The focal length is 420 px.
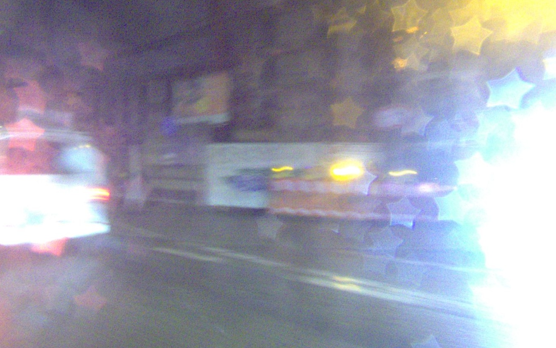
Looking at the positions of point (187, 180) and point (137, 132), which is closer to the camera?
point (187, 180)

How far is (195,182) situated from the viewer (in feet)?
51.0

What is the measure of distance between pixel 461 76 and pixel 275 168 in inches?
208

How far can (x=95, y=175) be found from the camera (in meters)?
6.16

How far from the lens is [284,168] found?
37.3 ft

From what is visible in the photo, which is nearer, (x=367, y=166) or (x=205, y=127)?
(x=367, y=166)

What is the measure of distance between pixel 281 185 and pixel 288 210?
641 millimetres

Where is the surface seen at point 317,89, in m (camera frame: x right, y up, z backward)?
(1.89, 4.02, -21.02)

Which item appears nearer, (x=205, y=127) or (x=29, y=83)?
(x=205, y=127)

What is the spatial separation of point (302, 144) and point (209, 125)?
7556 millimetres

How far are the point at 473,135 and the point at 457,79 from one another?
1467 mm

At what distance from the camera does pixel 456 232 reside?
10439 millimetres

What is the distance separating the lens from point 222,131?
55.6 feet

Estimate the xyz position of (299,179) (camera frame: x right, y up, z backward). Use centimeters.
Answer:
(53, -14, -1122)

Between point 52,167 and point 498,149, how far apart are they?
42.6 feet

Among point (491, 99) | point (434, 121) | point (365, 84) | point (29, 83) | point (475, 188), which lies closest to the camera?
point (475, 188)

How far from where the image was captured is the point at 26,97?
120 feet

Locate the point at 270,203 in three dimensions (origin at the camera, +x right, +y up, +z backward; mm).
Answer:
(-238, -761, -11538)

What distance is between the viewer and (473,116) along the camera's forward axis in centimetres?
1171

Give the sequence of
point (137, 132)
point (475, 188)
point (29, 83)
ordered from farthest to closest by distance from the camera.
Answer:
point (29, 83) > point (137, 132) > point (475, 188)

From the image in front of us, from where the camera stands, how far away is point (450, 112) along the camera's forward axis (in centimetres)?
1162

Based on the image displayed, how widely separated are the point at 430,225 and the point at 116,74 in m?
24.5

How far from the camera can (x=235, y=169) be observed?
39.7 ft
